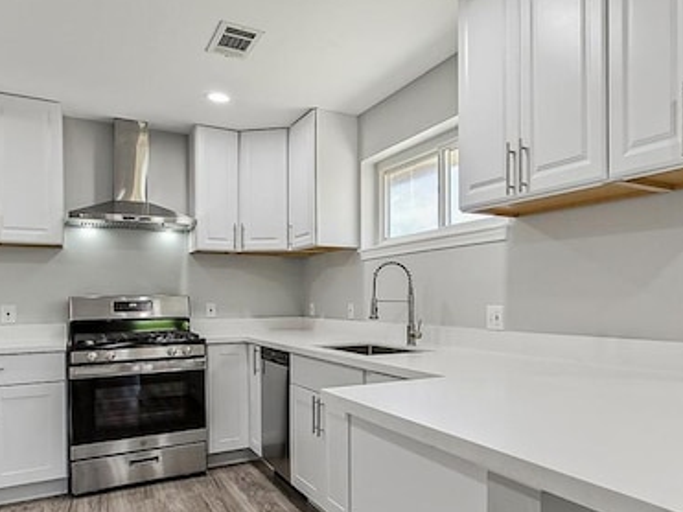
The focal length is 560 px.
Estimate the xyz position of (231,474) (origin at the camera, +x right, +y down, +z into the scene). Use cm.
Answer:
(-71, 145, 376)

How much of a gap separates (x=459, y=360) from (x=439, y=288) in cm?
78

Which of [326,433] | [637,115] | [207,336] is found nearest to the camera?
[637,115]

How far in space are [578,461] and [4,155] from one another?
4.00 metres

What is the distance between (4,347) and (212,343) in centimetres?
113

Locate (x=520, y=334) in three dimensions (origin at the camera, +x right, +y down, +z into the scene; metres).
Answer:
(0.79, 0.35, 2.36)

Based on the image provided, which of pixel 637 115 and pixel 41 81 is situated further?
pixel 41 81

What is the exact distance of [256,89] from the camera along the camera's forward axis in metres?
3.60

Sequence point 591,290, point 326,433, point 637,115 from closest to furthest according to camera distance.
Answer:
point 637,115 < point 591,290 < point 326,433

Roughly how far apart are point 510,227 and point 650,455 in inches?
69.3

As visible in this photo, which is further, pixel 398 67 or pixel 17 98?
pixel 17 98

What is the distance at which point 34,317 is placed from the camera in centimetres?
415

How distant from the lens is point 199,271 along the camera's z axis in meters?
4.63

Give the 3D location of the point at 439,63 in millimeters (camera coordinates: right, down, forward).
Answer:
(544, -1039, 3050)

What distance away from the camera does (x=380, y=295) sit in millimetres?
3642

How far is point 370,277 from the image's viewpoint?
12.4 ft

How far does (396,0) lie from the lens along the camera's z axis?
245cm

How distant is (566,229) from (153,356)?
264cm

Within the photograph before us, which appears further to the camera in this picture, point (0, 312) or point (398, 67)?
point (0, 312)

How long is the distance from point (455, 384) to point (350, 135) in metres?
2.73

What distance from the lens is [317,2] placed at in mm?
2519

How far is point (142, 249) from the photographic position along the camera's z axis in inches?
176

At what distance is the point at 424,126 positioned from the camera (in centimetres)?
320
